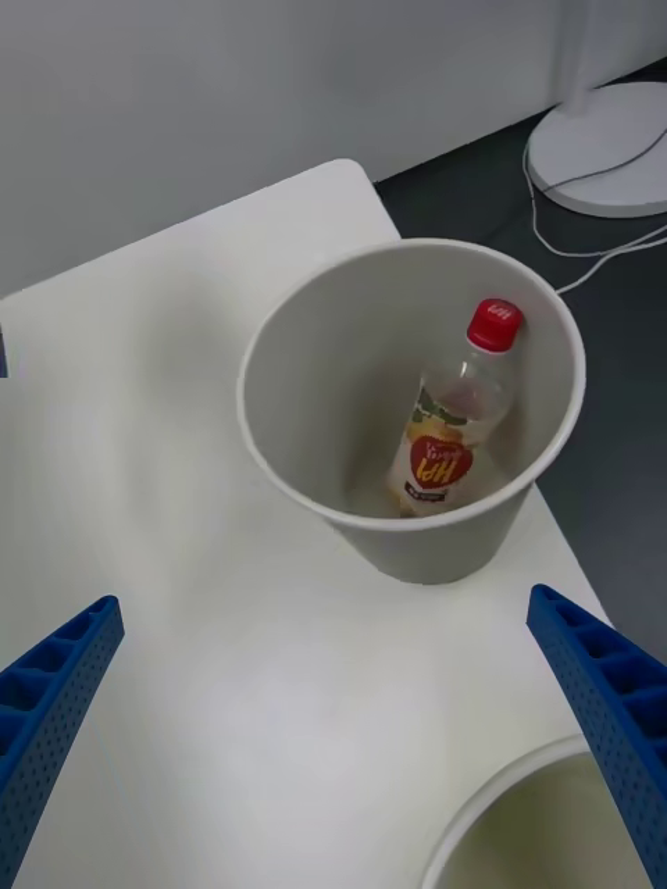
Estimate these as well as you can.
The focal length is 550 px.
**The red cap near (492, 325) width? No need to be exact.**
3 centimetres.

